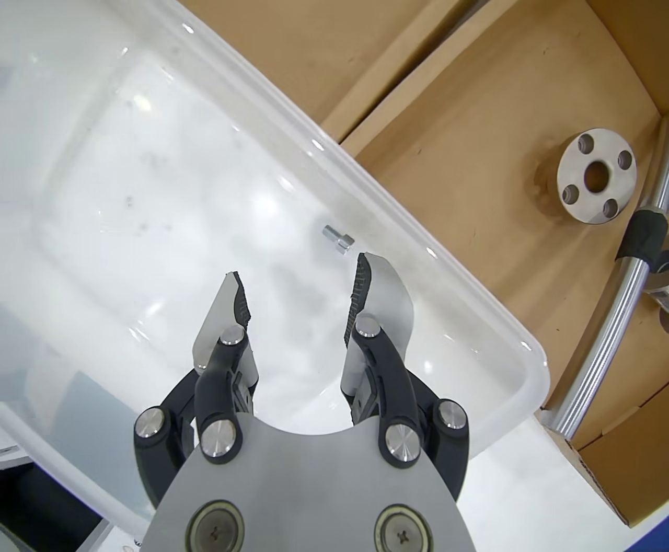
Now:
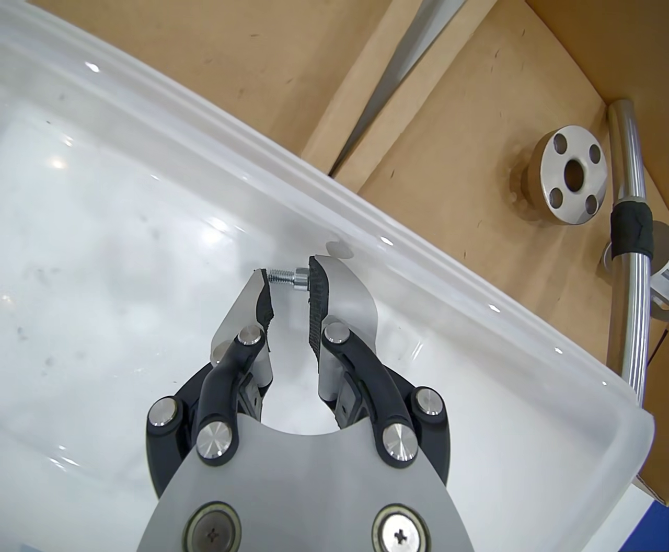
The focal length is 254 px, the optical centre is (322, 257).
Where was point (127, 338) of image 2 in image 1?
[196, 243]
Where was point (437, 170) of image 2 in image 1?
[465, 152]
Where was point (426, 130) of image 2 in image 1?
[461, 115]
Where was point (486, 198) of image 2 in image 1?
[508, 186]
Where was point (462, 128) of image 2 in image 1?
[497, 118]
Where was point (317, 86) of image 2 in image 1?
[371, 66]
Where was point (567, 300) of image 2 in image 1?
[574, 301]
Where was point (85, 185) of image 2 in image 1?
[185, 124]
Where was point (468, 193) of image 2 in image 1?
[490, 178]
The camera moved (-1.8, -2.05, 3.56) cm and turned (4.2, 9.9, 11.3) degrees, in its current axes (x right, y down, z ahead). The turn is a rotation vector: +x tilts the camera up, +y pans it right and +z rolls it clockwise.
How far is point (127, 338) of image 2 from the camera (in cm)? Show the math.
In image 1: (196, 243)
Lens distortion: small
Corrected for the turn = (196, 243) rotated by (-4.2, -9.9, -11.3) degrees = (137, 293)
Parallax in y = 293 - 338 = -45 px
Pixels from centre = 293 - 257 = 36 px
Depth = (focal length * move down - pixels from centre * move ahead) / parallax = (254 * (-2.05) - 36 * 3.56) / (-45) = (-520.7 - 128.16) / (-45) = -648.86 / (-45) = 14.4 cm
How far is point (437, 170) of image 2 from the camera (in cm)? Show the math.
In image 1: (465, 152)
Lens distortion: small
Corrected for the turn = (465, 152) rotated by (-4.2, -9.9, -11.3) degrees = (390, 160)
Parallax in x = 390 - 437 = -47 px
Pixels from centre = 390 - 322 = 68 px
Depth = (focal length * move right - pixels from centre * move ahead) / parallax = (254 * (-1.8) - 68 * 3.56) / (-47) = (-457.2 - 242.08) / (-47) = -699.28 / (-47) = 14.9 cm
